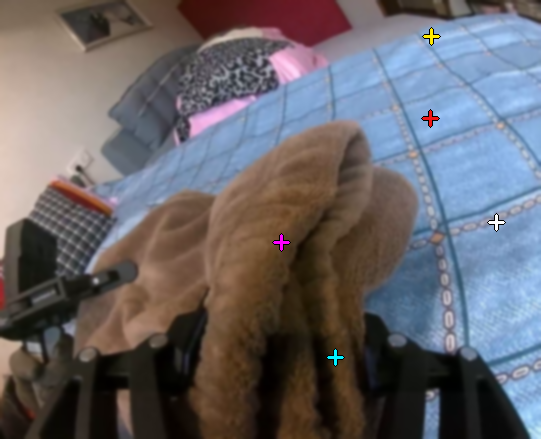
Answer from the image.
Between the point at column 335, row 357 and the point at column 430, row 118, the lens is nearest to the point at column 335, row 357.
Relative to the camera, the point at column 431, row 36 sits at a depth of 391 mm.
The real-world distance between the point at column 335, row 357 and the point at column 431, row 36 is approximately 679 mm.
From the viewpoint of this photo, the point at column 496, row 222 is 146 mm away.
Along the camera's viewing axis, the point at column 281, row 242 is 83 mm out.
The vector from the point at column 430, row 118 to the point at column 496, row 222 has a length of 197 mm.
